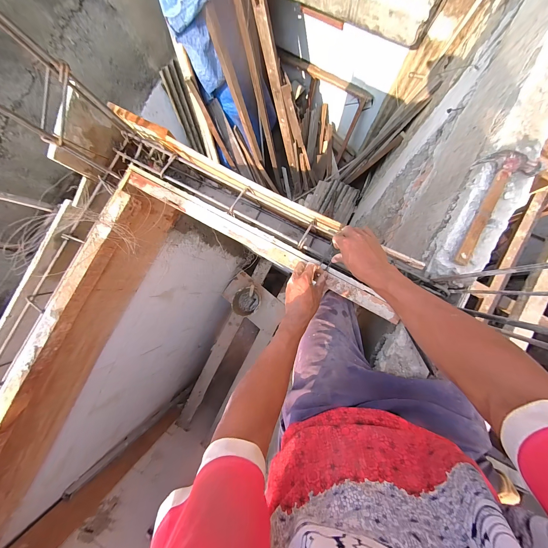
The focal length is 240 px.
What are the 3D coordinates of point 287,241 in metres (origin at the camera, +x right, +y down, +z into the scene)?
(0.033, -0.082, 0.593)

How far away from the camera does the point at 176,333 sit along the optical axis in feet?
5.356

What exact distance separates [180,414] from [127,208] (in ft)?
7.085

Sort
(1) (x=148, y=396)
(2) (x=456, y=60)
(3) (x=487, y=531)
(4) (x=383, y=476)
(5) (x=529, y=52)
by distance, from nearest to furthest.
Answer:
(3) (x=487, y=531) → (4) (x=383, y=476) → (5) (x=529, y=52) → (1) (x=148, y=396) → (2) (x=456, y=60)

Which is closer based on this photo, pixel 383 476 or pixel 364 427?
pixel 383 476

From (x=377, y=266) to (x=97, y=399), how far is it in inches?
52.17

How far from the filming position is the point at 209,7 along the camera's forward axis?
5.797 feet

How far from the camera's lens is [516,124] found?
0.547 m

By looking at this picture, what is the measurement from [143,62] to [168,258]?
2149 mm

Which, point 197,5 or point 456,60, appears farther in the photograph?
point 456,60

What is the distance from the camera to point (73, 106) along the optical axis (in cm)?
56.2

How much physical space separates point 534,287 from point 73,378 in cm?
187.8

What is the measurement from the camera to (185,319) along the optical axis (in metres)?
1.666

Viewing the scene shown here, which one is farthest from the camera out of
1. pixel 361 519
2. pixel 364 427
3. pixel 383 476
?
pixel 364 427

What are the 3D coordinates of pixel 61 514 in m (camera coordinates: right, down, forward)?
(-1.040, 1.180, 1.159)

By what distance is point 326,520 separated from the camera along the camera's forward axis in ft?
0.861

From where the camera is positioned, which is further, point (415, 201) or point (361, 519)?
point (415, 201)

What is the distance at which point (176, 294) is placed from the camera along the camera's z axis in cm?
135.6

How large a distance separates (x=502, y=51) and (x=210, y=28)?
6.885 ft

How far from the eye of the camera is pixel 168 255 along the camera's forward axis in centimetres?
105.3

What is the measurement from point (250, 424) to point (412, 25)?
236.4cm

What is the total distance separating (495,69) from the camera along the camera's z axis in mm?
753

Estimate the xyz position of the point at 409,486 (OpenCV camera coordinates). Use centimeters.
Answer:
(17.3, 27.2, 30.2)
